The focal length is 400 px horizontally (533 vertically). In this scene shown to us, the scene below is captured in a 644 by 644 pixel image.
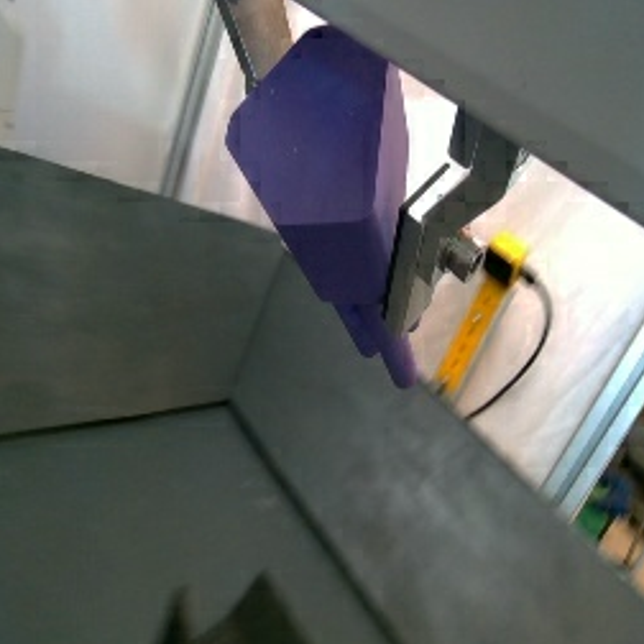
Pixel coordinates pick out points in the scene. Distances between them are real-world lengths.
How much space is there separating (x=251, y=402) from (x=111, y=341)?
0.626 feet

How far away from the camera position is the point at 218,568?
372 millimetres

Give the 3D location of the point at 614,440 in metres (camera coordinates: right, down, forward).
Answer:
(0.338, 0.103, 0.464)

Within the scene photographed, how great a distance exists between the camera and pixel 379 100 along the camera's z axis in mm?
114

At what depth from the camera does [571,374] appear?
52.1 centimetres

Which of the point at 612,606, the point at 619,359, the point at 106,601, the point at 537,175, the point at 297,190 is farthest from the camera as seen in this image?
the point at 537,175

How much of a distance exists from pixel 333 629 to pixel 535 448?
332mm

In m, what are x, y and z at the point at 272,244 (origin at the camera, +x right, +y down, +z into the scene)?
(-0.082, -0.096, 0.657)

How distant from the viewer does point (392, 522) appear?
1.503 feet

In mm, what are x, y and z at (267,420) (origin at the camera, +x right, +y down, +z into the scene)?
(-74, 99, 536)

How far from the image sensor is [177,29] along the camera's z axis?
91.1 centimetres

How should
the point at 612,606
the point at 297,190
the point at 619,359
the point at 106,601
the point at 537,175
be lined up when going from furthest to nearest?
the point at 537,175 > the point at 619,359 > the point at 612,606 > the point at 106,601 > the point at 297,190

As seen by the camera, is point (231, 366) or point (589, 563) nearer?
point (589, 563)

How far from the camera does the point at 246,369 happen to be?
57.6cm

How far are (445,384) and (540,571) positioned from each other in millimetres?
212

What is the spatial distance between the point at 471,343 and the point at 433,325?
0.069 meters

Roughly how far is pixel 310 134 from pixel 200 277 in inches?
17.77

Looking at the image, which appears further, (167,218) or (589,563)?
(167,218)

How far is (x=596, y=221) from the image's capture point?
0.514 meters

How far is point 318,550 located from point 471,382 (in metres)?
0.299

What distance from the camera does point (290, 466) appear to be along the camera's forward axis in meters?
0.503

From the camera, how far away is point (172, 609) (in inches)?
10.09
